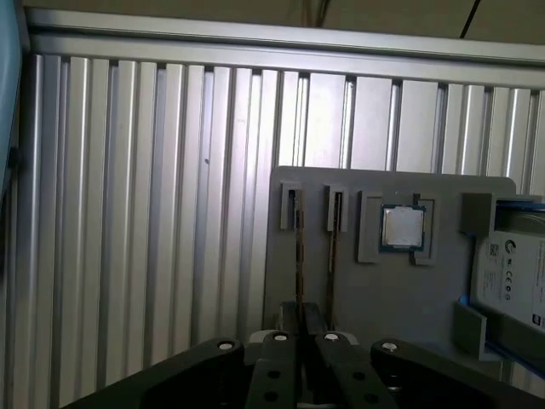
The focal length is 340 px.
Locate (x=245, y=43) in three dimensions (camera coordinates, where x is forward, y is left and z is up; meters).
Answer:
(0.281, 0.023, 0.139)

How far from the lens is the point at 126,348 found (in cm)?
28.8

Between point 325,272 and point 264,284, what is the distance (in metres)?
0.053

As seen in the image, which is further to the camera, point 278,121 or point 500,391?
point 278,121

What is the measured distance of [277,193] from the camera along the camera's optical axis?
0.278m

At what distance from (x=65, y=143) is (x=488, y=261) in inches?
13.90

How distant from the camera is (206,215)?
0.931 feet

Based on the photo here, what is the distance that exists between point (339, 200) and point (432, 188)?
0.084 meters

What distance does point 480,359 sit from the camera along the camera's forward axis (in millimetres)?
247

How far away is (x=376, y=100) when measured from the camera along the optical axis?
0.280 metres

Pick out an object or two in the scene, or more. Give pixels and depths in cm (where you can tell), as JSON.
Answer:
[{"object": "silver hard drive", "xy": [515, 273], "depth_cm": 23.0}, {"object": "grey holder", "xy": [383, 308], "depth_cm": 28.1}, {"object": "square processor chip", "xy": [402, 228], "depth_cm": 26.7}, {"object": "ribbed metal table", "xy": [154, 214], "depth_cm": 28.3}, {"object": "ram", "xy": [300, 265]}]

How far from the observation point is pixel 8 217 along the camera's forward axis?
28.2cm

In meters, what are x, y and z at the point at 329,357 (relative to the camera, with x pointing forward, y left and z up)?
(0.102, -0.017, -0.045)

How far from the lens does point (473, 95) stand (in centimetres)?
28.0

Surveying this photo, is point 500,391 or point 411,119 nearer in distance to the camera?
point 500,391

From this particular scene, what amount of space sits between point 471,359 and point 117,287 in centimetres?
30.9

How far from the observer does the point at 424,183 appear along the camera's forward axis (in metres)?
0.277
